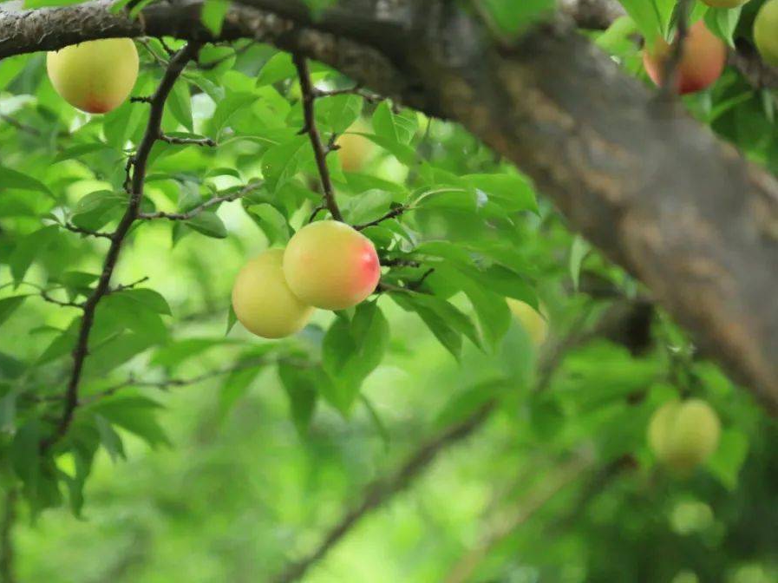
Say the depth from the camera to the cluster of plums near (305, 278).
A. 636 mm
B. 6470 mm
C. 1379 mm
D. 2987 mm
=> A.
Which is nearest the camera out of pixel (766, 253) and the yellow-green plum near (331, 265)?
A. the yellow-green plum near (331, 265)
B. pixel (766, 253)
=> B.
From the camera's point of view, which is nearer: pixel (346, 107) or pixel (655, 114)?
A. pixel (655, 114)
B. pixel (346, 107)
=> A.
